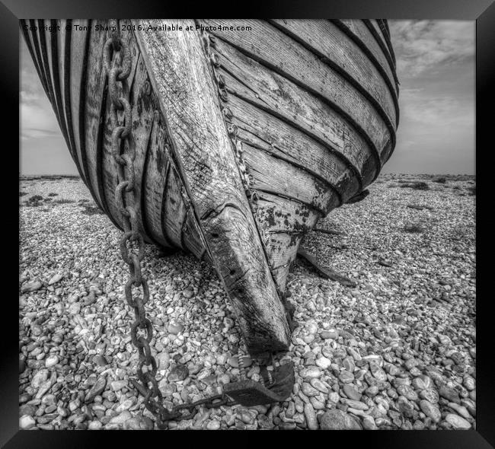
Which one's nearer, the spot at pixel (455, 370) or the spot at pixel (236, 58)? Format: JSON
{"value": "spot at pixel (236, 58)"}
Where along the depth axis is the wooden plank near (213, 179), counting from the camera? Answer in metres. Format: JSON
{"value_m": 1.31}
Depth reading at the rusty chain near (136, 242)? Answer in metres. Format: JSON
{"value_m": 1.20}
Tell me the distance from the camera to the spot at pixel (205, 74). Answer in metres. Format: JSON
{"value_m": 1.30}
what is distance of the spot at pixel (194, 170) to the camera
Answer in metres. Format: JSON
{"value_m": 1.31}
How far does the spot at pixel (236, 58) sit from the wooden plank near (213, 179)? Answer in metres. Format: JSON
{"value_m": 0.48}
